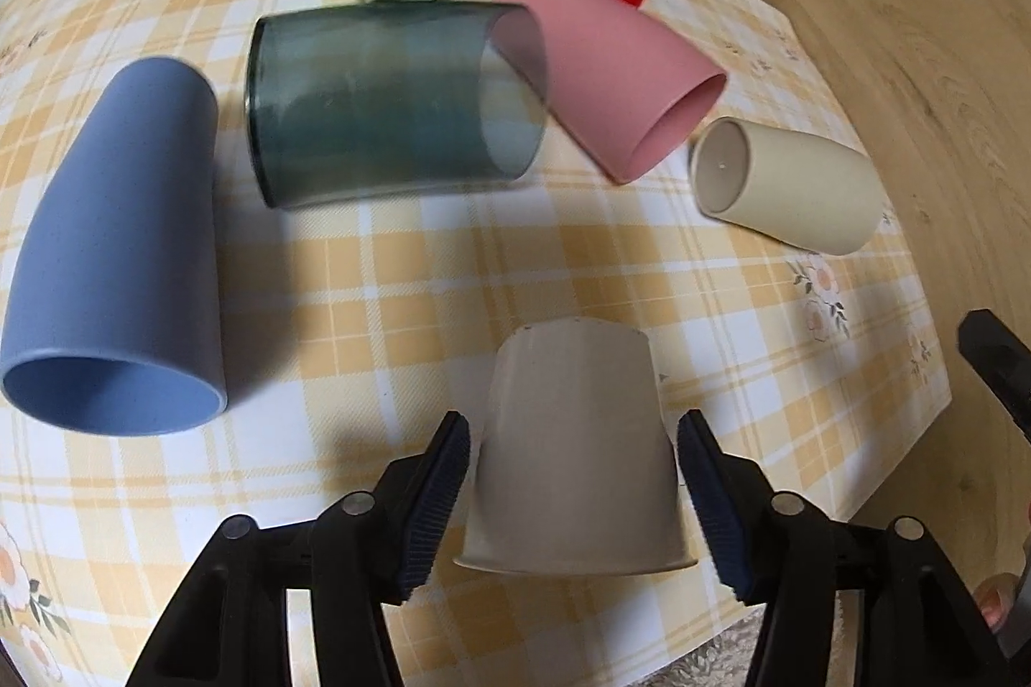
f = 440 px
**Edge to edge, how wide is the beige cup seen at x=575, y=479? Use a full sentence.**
For the beige cup seen at x=575, y=479, the width is 5cm.

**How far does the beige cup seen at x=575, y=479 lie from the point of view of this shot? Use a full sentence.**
The estimated depth of the beige cup seen at x=575, y=479 from the camera is 9cm.

